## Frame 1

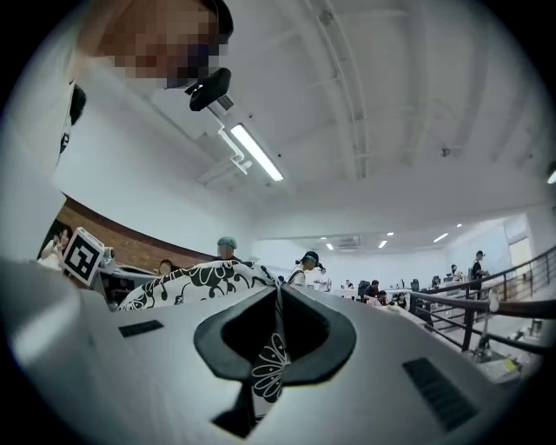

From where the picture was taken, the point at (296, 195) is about 11.0 ft away.
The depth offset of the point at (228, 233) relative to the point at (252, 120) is 4.0 ft.
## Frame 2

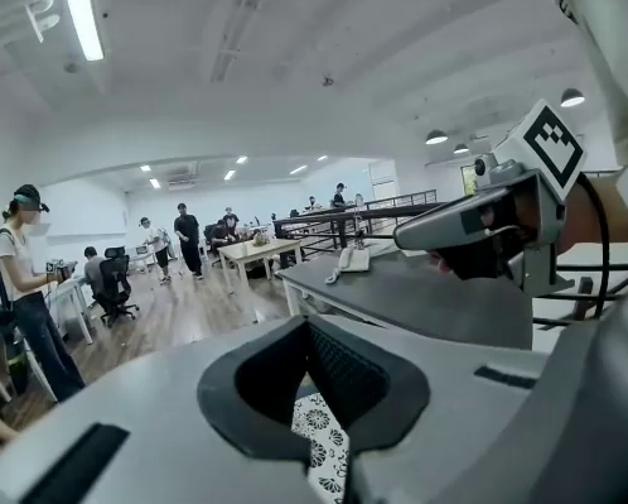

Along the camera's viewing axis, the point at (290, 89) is 9.0 ft out.
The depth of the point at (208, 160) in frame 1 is 7.7 ft.
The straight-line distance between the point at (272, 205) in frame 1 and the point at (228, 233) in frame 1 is 4.6 ft.
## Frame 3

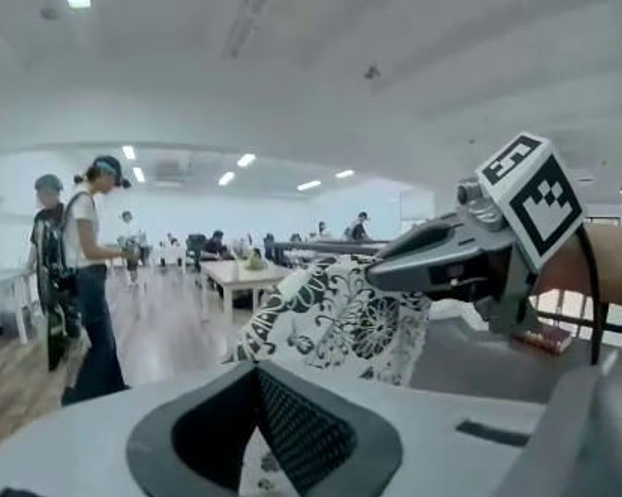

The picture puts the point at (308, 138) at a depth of 10.0 ft.
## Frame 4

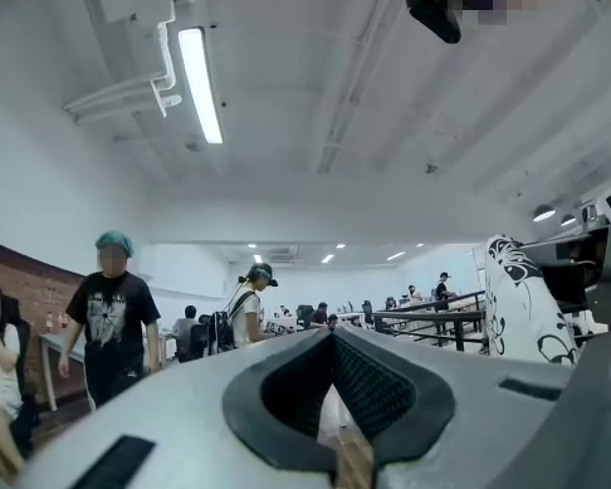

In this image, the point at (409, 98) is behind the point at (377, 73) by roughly 0.9 ft.
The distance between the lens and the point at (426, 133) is 7.8 ft.
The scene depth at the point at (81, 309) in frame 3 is 2.5 ft.
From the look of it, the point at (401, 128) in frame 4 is 7.8 ft from the camera.
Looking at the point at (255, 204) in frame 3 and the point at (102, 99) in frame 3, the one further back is the point at (255, 204) in frame 3.
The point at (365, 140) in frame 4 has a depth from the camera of 8.6 ft.
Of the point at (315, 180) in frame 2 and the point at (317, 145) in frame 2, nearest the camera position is the point at (317, 145) in frame 2.
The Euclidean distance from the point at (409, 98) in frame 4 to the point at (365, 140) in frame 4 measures 3.0 ft.
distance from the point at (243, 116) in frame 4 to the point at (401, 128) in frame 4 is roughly 7.4 ft
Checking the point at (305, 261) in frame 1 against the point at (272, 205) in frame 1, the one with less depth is the point at (305, 261) in frame 1.
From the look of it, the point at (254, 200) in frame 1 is 12.0 ft from the camera.
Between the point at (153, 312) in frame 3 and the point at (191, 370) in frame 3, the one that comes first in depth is the point at (191, 370) in frame 3.
